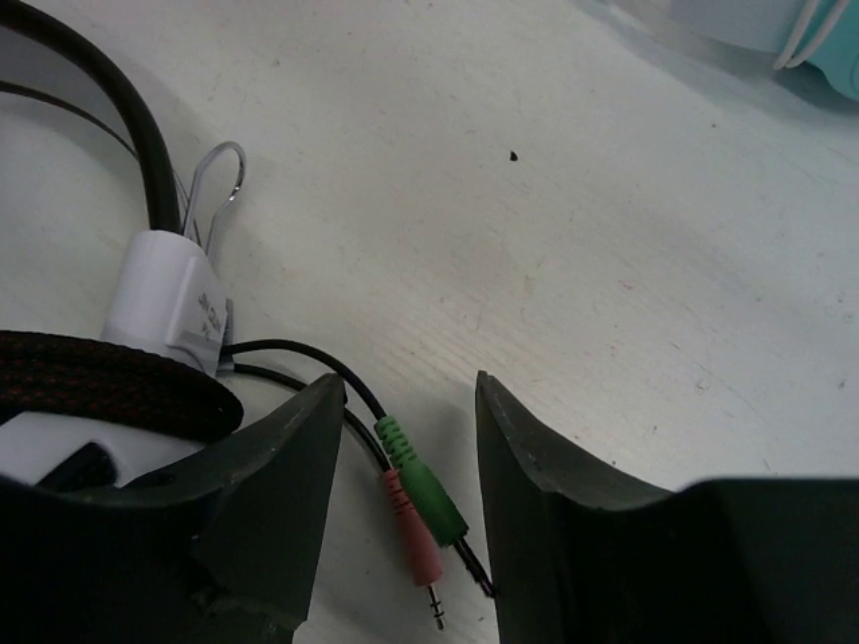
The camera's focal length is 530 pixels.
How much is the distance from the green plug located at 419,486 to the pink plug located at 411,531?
0.6 inches.

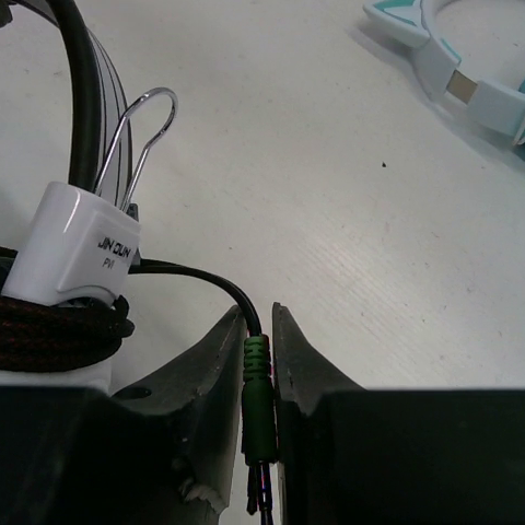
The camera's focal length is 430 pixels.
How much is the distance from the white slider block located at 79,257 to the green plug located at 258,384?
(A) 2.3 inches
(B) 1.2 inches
A

